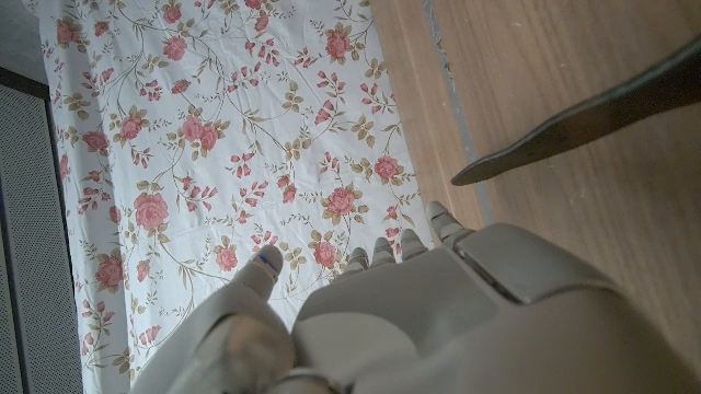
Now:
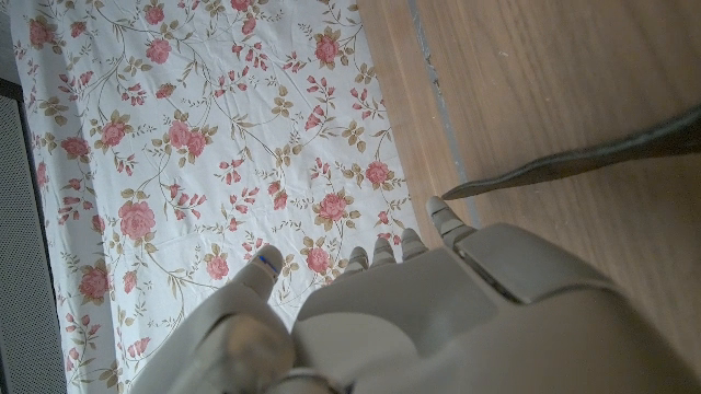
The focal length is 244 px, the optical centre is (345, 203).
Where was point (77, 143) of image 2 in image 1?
[97, 137]
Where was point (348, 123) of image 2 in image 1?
[358, 117]
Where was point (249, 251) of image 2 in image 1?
[257, 243]
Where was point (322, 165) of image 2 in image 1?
[331, 160]
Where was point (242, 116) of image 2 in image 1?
[254, 111]
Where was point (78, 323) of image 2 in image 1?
[93, 309]
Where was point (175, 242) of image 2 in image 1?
[187, 233]
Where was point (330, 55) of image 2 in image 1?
[341, 50]
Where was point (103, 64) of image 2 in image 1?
[123, 61]
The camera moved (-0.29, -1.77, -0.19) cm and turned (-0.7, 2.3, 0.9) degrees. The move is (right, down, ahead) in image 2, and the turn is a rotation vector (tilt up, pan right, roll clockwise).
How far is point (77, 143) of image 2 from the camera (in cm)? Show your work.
In image 1: (97, 137)
Lens distortion: small
Without the rotation = (97, 137) rotated by (0.7, -2.3, -0.9) degrees = (74, 135)
Disparity in y = 135 − 143 = -8 px, too small to triangulate
Depth by eye ≈ 60.5 cm
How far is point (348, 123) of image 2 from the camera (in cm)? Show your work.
In image 1: (358, 117)
Lens distortion: small, but non-square pixels can throw off triangulation
Depth by eye ≈ 54.5 cm
